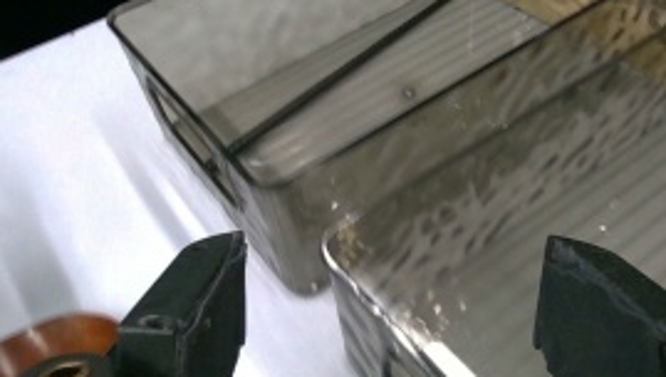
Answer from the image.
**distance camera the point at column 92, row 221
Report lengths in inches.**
The point at column 92, row 221 sits about 11.2 in away.

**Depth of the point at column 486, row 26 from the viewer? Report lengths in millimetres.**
That's 358 mm.

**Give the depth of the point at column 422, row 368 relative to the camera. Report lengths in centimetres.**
It's 13.8 cm away.

